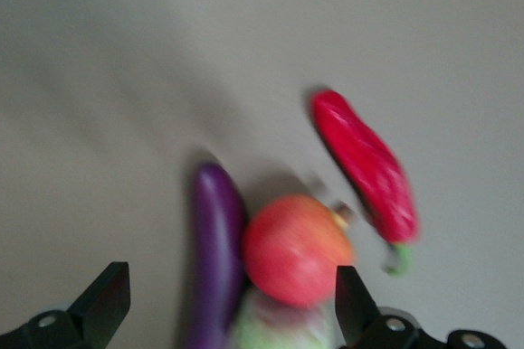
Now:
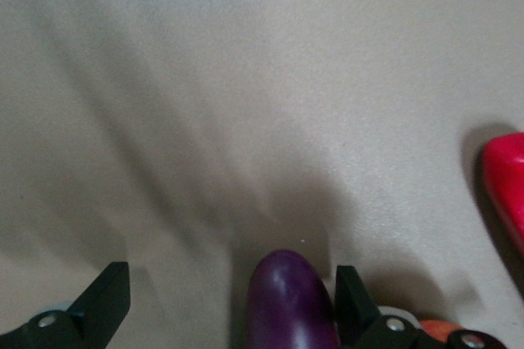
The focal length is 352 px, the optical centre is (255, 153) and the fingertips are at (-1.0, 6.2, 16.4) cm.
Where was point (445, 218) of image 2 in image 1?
[298, 137]
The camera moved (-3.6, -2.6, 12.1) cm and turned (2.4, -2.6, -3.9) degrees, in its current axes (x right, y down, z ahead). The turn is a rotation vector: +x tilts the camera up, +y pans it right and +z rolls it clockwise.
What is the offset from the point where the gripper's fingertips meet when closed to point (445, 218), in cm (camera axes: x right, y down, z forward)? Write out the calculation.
In image 1: (298, 137)
Lens distortion: small
Without the rotation = (298, 137) rotated by (-2.4, 2.6, 3.9) degrees = (315, 155)
Parallax in x = 315 - 445 = -130 px
Pixels from centre = 315 - 255 = 60 px
Depth = (focal length × move right - pixels from centre × move ahead) / parallax = (352 × (-3.6) - 60 × 12.1) / (-130) = (-1267.2 - 726) / (-130) = -1993.2 / (-130) = 15.3 cm
Right of the camera = (x - centre x) × depth / focal length = (445 - 255) × 15.3 / 352 = 8.3 cm
Down from the camera = (y - centre y) × depth / focal length = (218 - 153) × 15.3 / 352 = 2.8 cm
From the fingertips = (right, down, depth) - fingertips = (8.3, 2.8, 15.3) - (-1.0, 6.2, 16.4) = (9.3, -3.4, -1.1) cm
Between the fingers? no
